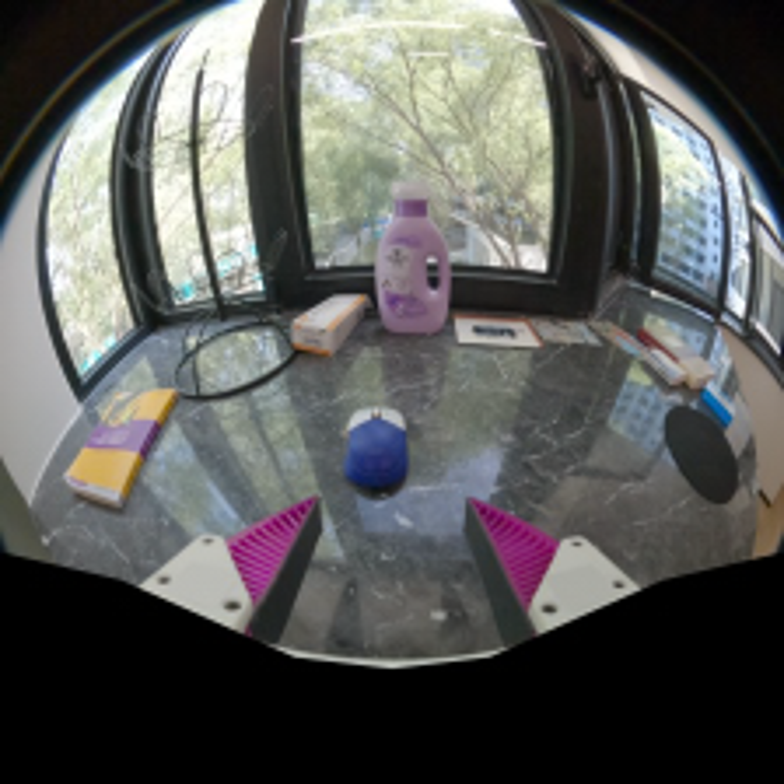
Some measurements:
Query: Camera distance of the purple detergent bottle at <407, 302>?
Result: Approximately 50.9 centimetres.
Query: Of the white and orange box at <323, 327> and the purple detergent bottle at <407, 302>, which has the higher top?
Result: It's the purple detergent bottle.
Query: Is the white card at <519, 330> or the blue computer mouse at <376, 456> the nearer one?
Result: Looks like the blue computer mouse.
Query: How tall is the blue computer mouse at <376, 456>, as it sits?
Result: Its top is 4.1 centimetres up.
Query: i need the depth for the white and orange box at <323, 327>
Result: It's roughly 47.1 centimetres from the lens.
